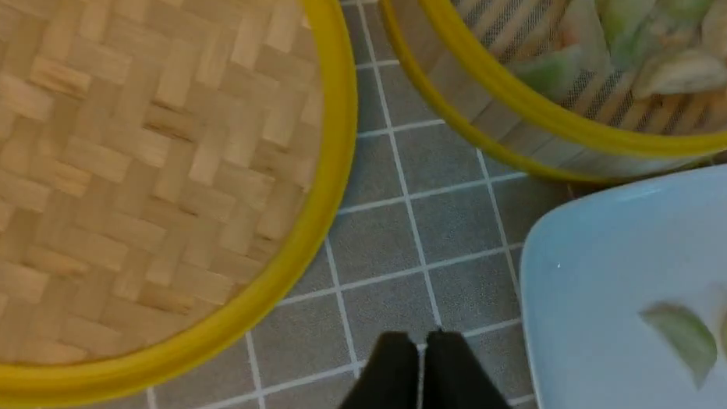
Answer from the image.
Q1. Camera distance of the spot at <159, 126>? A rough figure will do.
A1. About 0.33 metres.

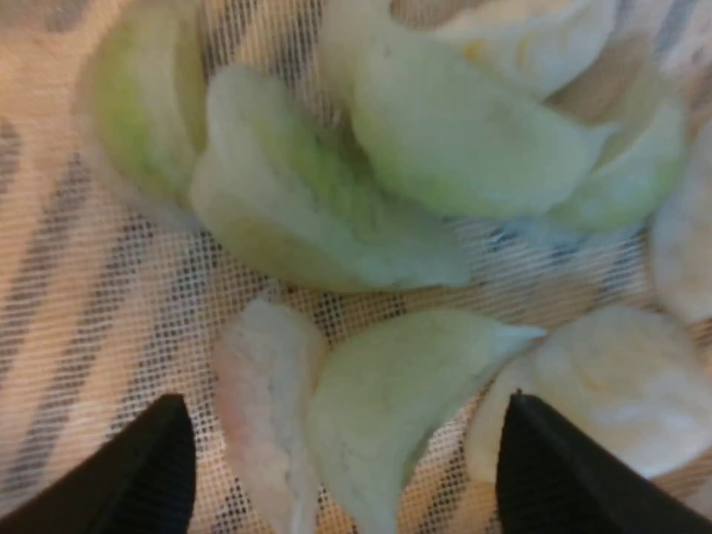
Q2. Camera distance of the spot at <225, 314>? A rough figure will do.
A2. About 0.14 metres.

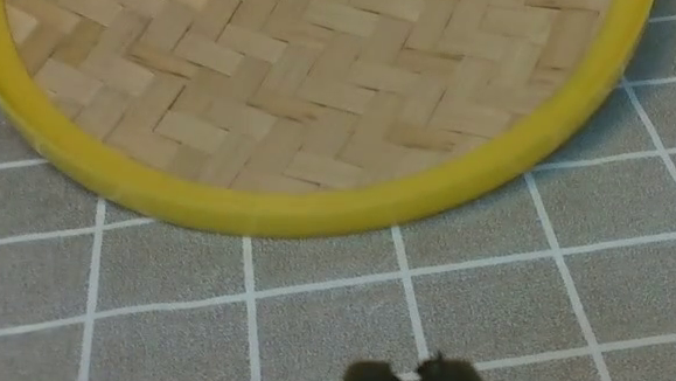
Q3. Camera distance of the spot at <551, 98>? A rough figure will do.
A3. About 0.35 metres.

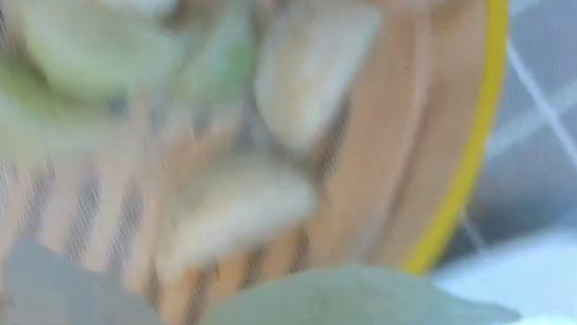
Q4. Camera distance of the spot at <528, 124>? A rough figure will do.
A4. About 0.36 metres.

